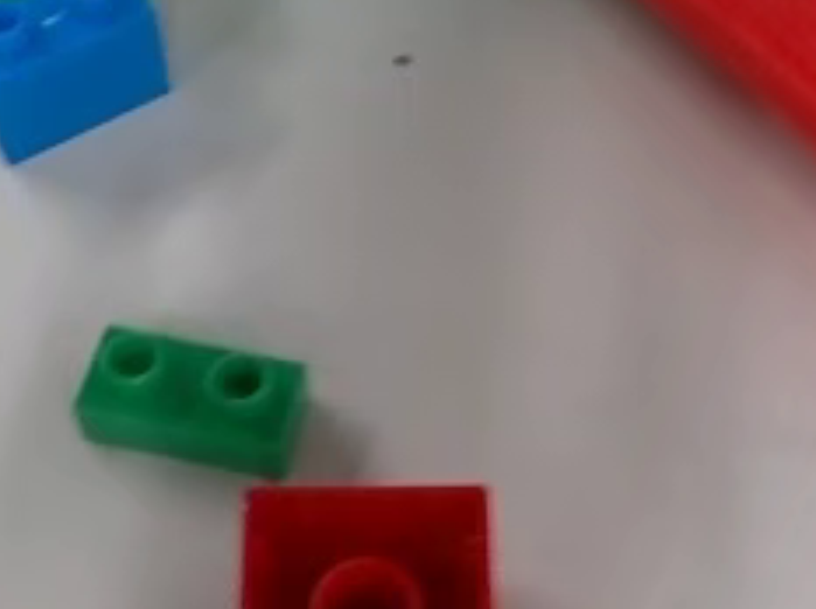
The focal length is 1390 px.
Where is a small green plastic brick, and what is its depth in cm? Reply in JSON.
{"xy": [162, 393], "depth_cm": 20.4}
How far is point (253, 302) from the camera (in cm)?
22.6
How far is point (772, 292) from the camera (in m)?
0.221
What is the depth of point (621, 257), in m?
0.226
